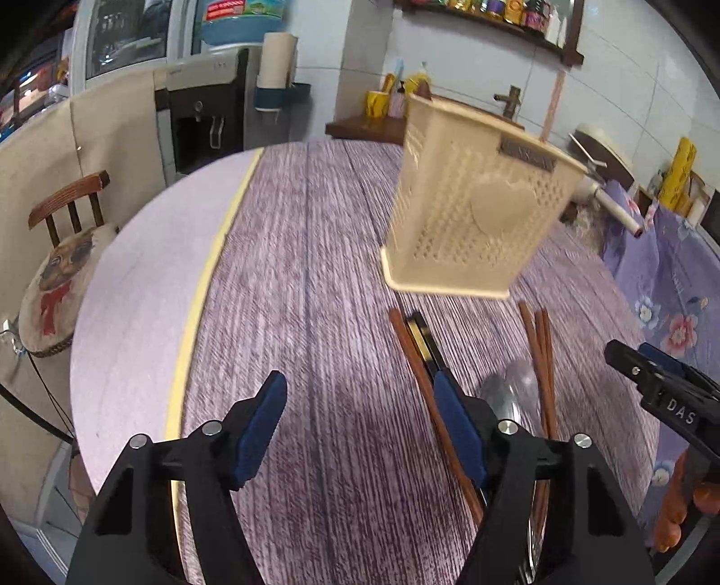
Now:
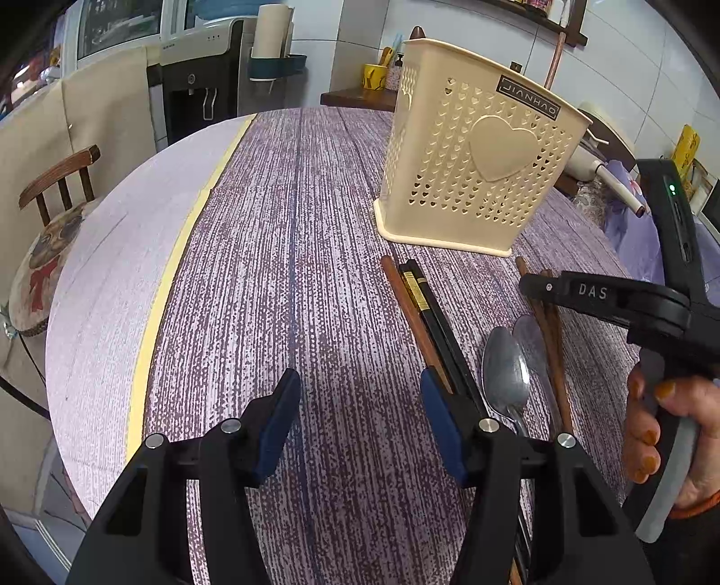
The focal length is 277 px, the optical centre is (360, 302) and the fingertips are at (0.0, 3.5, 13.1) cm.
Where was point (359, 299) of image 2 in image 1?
[369, 350]
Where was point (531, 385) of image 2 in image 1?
[522, 421]
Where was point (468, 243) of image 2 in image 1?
[468, 289]
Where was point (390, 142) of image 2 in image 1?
[397, 196]
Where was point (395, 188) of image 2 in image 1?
[401, 244]
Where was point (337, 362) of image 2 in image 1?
[350, 408]
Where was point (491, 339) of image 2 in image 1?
[486, 384]
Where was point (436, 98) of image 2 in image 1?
[440, 164]
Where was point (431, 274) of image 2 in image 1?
[433, 322]
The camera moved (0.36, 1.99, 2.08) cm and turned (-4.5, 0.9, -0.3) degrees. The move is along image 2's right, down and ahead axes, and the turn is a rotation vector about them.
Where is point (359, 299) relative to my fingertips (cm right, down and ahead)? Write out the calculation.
In image 1: (369, 350)
Lens distortion: small
Without the rotation = (369, 350) rotated by (4.5, -0.9, 0.3) degrees = (364, 328)
Disparity in y = 328 - 299 = 29 px
Pixels from centre = 328 - 302 = 26 px
Depth = (focal length × move down - pixels from centre × move ahead) / disparity = (277 × 1.99 - 26 × 2.08) / 29 = (551.23 - 54.08) / 29 = 497.15 / 29 = 17.1 cm
Right of the camera = (x - centre x) × depth / focal length = (359 - 360) × 17.1 / 277 = -0.1 cm
Down from the camera = (y - centre y) × depth / focal length = (299 - 302) × 17.1 / 277 = -0.2 cm
From the fingertips = (right, down, depth) - fingertips = (-0.1, -0.2, 17.1) - (0.0, 3.5, 13.1) = (-0.1, -3.7, 4.0) cm
Between the fingers? no
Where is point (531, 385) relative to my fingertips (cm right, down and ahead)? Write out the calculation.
In image 1: (522, 421)
Lens distortion: too large to triangulate
Depth by eye ≈ 14.9 cm
Right of the camera ≈ 11.1 cm
Down from the camera ≈ 5.4 cm
From the fingertips = (right, down, depth) - fingertips = (11.1, 5.4, 14.9) - (0.0, 3.5, 13.1) = (11.1, 1.9, 1.8) cm
Between the fingers? no
